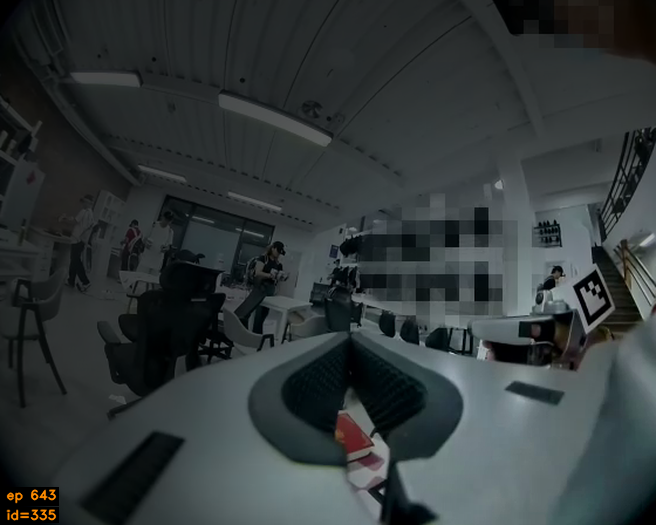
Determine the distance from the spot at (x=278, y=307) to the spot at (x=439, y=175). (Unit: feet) 9.1
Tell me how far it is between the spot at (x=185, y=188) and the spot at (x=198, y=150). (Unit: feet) 6.7
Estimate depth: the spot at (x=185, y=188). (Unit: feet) 12.8
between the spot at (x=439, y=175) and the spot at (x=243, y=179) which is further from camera spot at (x=243, y=179)
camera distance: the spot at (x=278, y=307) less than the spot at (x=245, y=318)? No
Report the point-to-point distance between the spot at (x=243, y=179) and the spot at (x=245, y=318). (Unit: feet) 9.3
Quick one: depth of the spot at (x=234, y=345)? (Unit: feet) 4.8
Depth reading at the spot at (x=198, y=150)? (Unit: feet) 8.2
